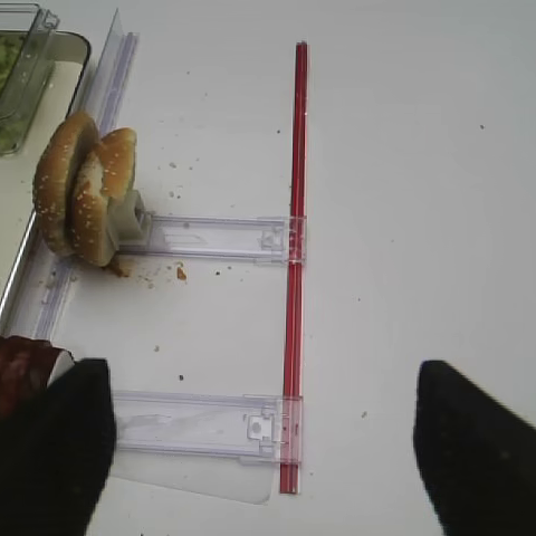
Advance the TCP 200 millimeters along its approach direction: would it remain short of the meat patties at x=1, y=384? No
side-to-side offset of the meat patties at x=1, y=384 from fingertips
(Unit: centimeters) left: 13.0
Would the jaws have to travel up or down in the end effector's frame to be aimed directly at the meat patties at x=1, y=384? down
